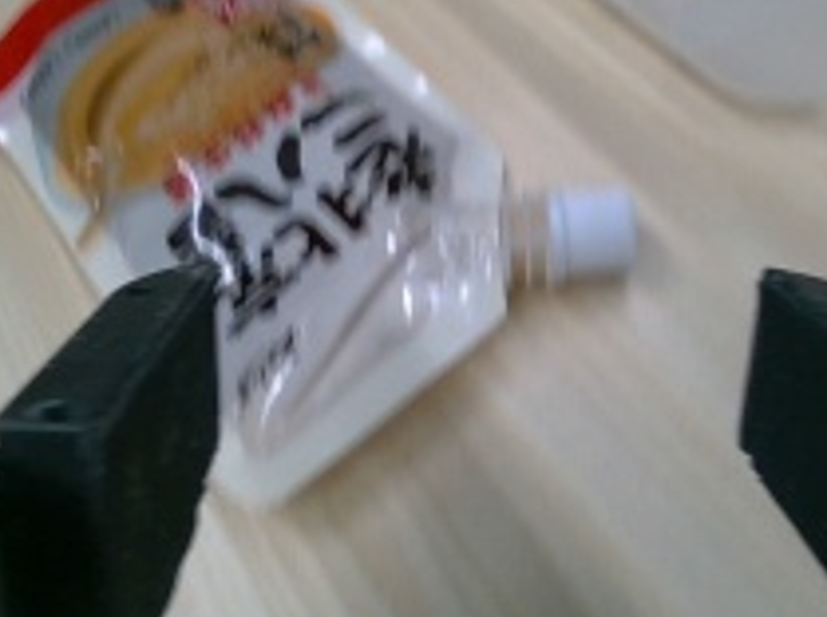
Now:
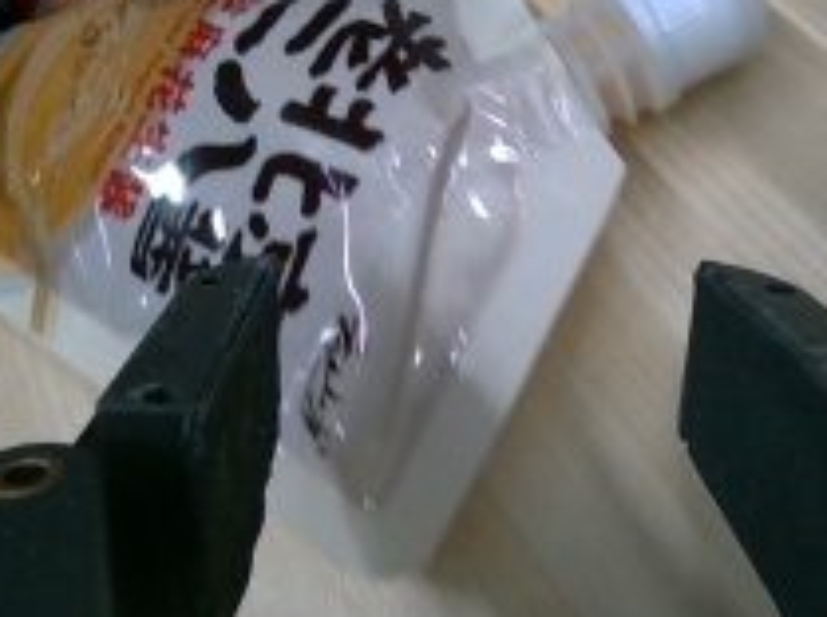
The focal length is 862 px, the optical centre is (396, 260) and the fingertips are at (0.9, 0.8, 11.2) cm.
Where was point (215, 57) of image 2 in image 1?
[283, 120]
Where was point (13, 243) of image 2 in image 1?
[86, 177]
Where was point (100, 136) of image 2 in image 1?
[182, 136]
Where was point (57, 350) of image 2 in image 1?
[90, 270]
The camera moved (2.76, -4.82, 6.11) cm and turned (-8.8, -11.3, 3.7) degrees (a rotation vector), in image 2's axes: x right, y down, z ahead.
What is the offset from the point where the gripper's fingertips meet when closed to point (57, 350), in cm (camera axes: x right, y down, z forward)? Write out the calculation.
Match in image 1: (90, 270)
Lens distortion: small
With the camera's turn undone = (90, 270) rotated by (8.8, 11.3, -3.7) degrees = (267, 153)
Shift in x = 267 - 57 = 210 px
Pixels from centre = 267 - 396 = -129 px
Depth = (focal length * move right - pixels from centre * move ahead) / shift = (862 * 2.76 - (-129) * 6.11) / 210 = (2379.12 - (-788.19)) / 210 = 3167.31 / 210 = 15.1 cm
Right of the camera = (x - centre x) * depth / focal length = (57 - 396) * 15.1 / 862 = -5.9 cm
Down from the camera = (y - centre y) * depth / focal length = (350 - 260) * 15.1 / 862 = 1.6 cm
From the fingertips = (right, down, depth) - fingertips = (-5.9, 1.6, 15.1) - (0.9, 0.8, 11.2) = (-6.8, 0.8, 3.9) cm
Would the fingertips close on that exact spot? no
